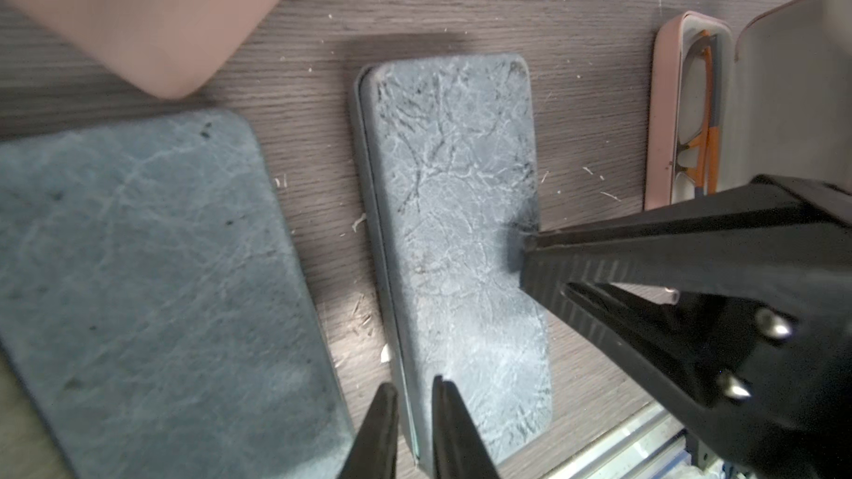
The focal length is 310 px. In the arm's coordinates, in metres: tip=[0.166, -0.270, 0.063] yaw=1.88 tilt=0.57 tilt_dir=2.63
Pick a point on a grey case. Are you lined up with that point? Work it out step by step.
Grey case: at (127, 256)
Going straight down, the gripper lands at: (363, 338)
Gap right in the picture ~ -0.069 m
Gap up in the picture ~ 0.045 m
Picture right, in the arm's axes = (cos(yaw), sin(yaw)) = (cos(1.88), sin(1.88)) = (-0.304, 0.953)
Picture up, in the arm's axes = (-sin(yaw), cos(yaw)) = (-0.953, -0.304)
Move = gap right * picture right + gap up * picture up = -0.069 * (-0.304, 0.953) + 0.045 * (-0.953, -0.304) = (-0.022, -0.079) m
Target = tip + move = (0.166, -0.270) + (-0.022, -0.079) = (0.144, -0.349) m
Distance to move = sqrt((-0.022)**2 + (-0.079)**2) = 0.082 m
Lined up (within 0.02 m)? 0.082 >= 0.02, so no
